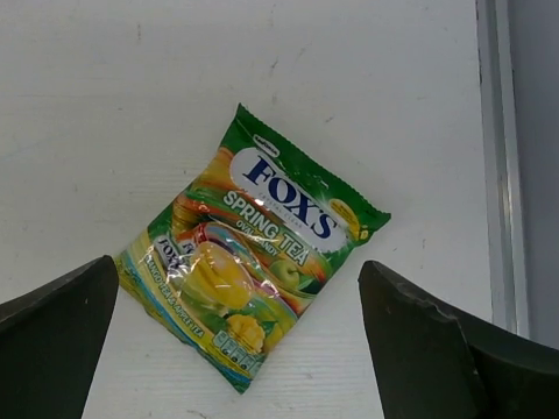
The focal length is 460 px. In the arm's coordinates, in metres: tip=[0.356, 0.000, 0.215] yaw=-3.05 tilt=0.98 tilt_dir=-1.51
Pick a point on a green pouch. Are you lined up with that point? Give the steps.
Green pouch: pixel (250, 241)
Spot straight below the gripper: (237, 265)
Error right in the picture ≈ 0.010 m
Error up in the picture ≈ 0.016 m
Picture right, in the arm's axes = (cos(yaw), sin(yaw)) = (cos(-3.05), sin(-3.05)) = (-0.996, -0.091)
Picture up, in the arm's axes = (-sin(yaw), cos(yaw)) = (0.091, -0.996)
Move = error right × picture right + error up × picture up = 0.010 × (-0.996, -0.091) + 0.016 × (0.091, -0.996) = (-0.009, -0.017) m
Goal = tip + move = (0.356, 0.000) + (-0.009, -0.017) = (0.347, -0.017) m
Length of the move = √((-0.009)² + (-0.017)²) = 0.019 m
Lined up (within 0.02 m)? 0.019 < 0.02, so yes
